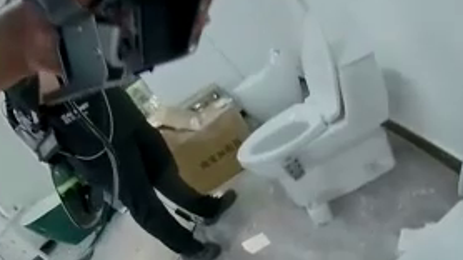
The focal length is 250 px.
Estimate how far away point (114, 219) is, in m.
2.426
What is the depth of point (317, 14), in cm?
143.2
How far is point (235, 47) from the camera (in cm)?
243.6
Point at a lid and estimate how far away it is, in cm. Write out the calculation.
Position in the image: (318, 64)
Edge pixels: (312, 16), (327, 122)
Size in pixels = √((327 − 312)² + (122 − 16)²) = 107 px
Actual size ≈ 43.7 cm
Distance from the camera = focal length × actual size ÷ size in pixels = 250 × 43.7 ÷ 107 = 102.1 cm
